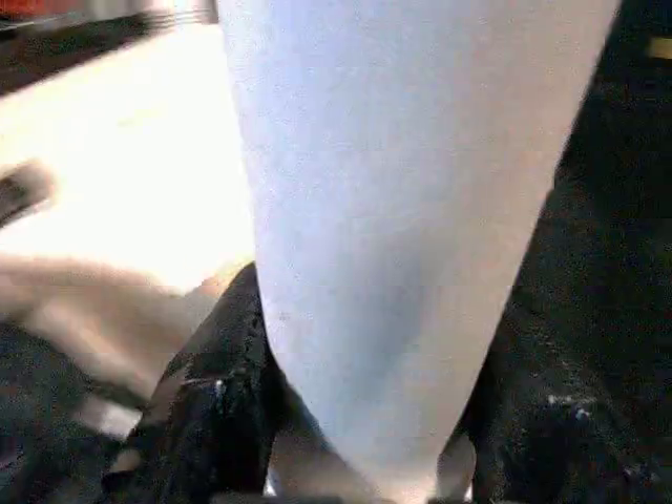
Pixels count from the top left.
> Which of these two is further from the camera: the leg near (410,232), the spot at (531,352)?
the spot at (531,352)
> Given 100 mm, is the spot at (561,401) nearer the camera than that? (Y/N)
Y
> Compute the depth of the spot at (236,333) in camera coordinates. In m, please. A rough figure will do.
0.07 m
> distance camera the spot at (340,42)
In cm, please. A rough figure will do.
4 cm
